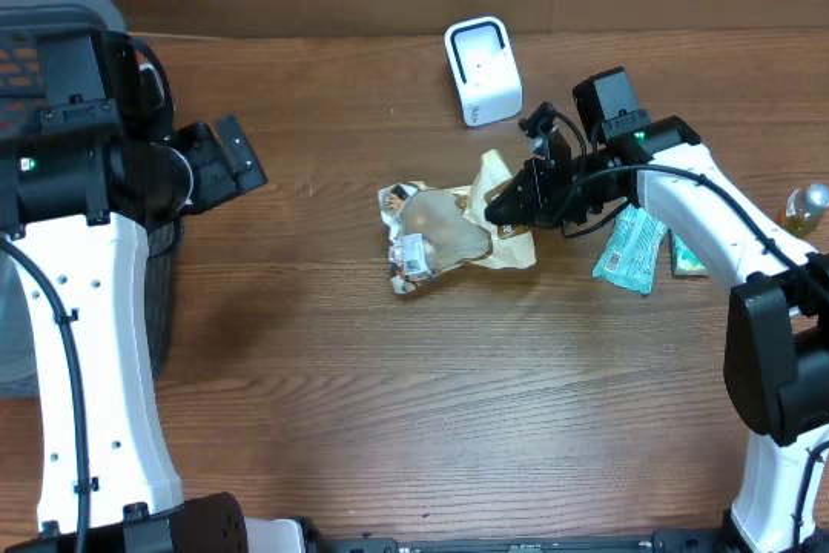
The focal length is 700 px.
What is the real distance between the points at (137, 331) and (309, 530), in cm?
36.1
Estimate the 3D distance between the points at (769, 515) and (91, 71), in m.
0.639
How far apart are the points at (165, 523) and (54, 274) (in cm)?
15.5
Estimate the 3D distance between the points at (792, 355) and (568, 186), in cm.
33.1
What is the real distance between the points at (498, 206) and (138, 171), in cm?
45.9
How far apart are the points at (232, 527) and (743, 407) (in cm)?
38.2
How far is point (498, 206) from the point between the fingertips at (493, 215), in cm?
1.7
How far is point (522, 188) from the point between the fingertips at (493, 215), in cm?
5.6
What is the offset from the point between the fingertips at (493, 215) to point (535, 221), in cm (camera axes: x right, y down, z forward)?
4.5, 1.4, -8.5
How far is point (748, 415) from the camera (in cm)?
53.9
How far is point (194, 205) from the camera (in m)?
0.597
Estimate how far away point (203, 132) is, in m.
0.591
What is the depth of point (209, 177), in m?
0.595
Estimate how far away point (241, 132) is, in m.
0.619
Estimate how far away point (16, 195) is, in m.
0.408
